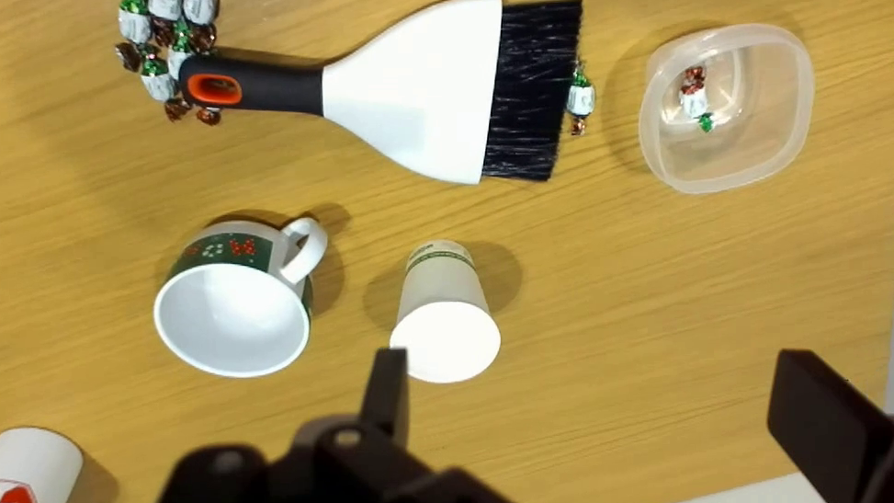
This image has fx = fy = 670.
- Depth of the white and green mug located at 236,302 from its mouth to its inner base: 7.8 cm
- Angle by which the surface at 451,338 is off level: 3°
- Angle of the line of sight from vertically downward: 35°
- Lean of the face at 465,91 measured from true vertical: 83°
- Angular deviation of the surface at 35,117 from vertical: 90°
